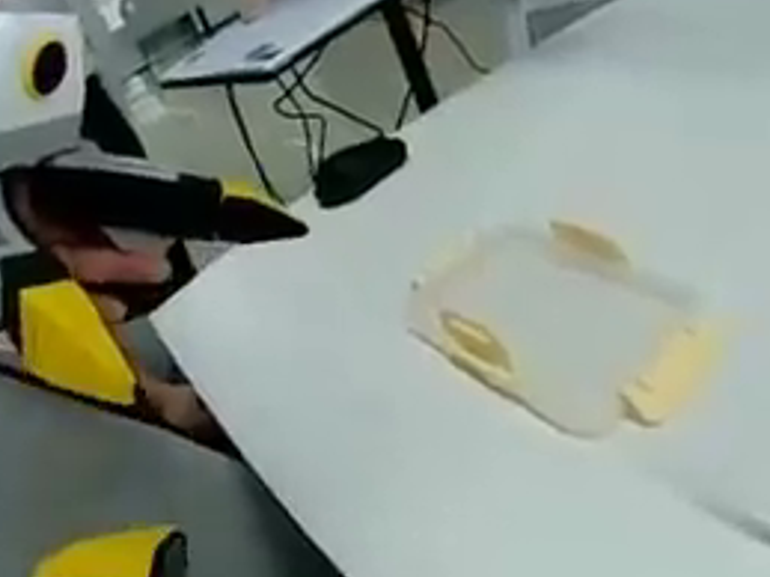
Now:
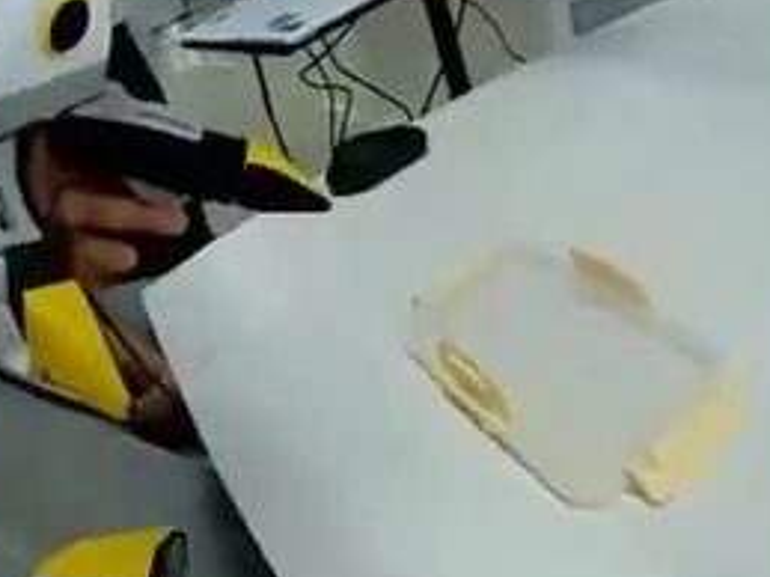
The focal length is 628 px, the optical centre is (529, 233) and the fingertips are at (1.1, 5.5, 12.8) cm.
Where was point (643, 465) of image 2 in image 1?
[636, 389]
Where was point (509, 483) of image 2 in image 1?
[515, 426]
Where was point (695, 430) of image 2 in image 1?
[680, 359]
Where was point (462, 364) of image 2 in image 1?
[465, 327]
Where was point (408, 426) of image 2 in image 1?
[418, 392]
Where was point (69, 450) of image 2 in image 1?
[103, 450]
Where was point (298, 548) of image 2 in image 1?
[328, 512]
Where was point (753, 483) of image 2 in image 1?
[736, 397]
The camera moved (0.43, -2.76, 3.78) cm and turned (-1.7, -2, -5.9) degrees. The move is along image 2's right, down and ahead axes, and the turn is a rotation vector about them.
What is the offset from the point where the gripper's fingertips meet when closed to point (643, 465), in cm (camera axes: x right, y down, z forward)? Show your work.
Same point in image 1: (636, 389)
Lens distortion: too large to triangulate
Estimated depth ≈ 26.6 cm
Right of the camera ≈ 5.1 cm
Down from the camera ≈ 10.4 cm
From the fingertips = (right, down, depth) - fingertips = (5.1, 10.4, 26.6) - (1.1, 5.5, 12.8) = (4.0, 4.9, 13.8) cm
Between the fingers? no
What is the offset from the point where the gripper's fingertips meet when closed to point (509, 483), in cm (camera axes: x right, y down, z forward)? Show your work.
Same point in image 1: (515, 426)
Lens distortion: too large to triangulate
Estimated depth ≈ 27.6 cm
Right of the camera ≈ -0.9 cm
Down from the camera ≈ 11.6 cm
From the fingertips = (right, down, depth) - fingertips = (-0.9, 11.6, 27.6) - (1.1, 5.5, 12.8) = (-2.0, 6.1, 14.8) cm
Between the fingers? no
